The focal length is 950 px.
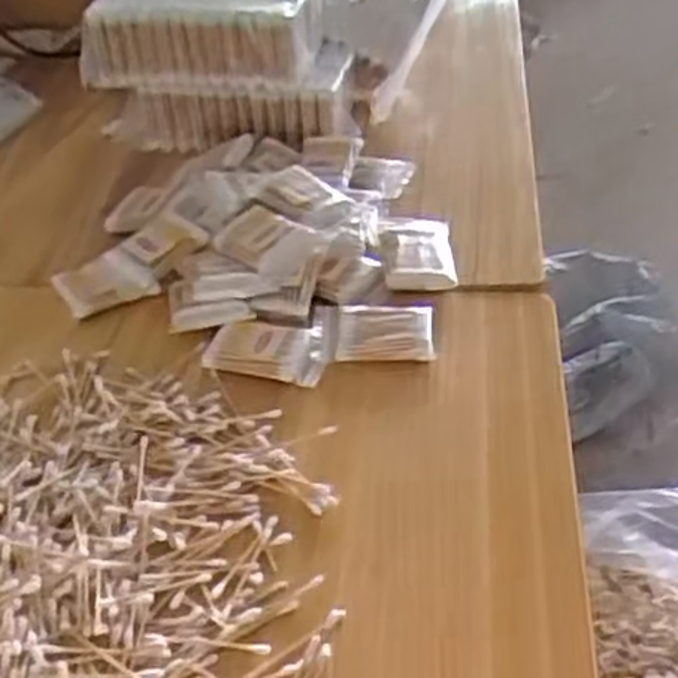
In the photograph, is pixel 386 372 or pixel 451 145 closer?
pixel 386 372

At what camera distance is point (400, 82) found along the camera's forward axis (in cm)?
115.9

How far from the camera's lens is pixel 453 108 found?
3.848 feet

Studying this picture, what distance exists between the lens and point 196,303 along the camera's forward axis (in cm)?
79.9

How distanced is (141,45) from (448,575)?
646mm

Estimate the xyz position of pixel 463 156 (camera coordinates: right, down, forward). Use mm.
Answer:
(137, -200, 1045)

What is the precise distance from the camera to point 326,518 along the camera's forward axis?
661mm

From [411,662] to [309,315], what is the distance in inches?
13.53

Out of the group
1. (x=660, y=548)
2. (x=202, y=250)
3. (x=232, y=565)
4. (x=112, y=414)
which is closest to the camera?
(x=232, y=565)

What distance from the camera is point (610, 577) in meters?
1.149

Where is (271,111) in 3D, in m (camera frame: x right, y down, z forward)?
(-0.071, -0.241, 1.032)

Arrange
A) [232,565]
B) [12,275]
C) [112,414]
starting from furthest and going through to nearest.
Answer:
[12,275] > [112,414] > [232,565]

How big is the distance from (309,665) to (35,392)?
33.1cm

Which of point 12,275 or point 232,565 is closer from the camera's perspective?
point 232,565

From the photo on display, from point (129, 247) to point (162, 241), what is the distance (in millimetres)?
31

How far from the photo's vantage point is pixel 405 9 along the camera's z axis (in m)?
1.114

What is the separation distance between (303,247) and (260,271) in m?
0.045

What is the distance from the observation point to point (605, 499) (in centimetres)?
109.2

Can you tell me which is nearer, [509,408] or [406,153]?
[509,408]

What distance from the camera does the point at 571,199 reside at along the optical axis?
1.704 meters

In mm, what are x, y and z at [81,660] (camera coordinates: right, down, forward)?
(-149, 188, 562)

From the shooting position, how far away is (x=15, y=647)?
0.560m

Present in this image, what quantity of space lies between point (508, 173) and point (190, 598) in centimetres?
58.8
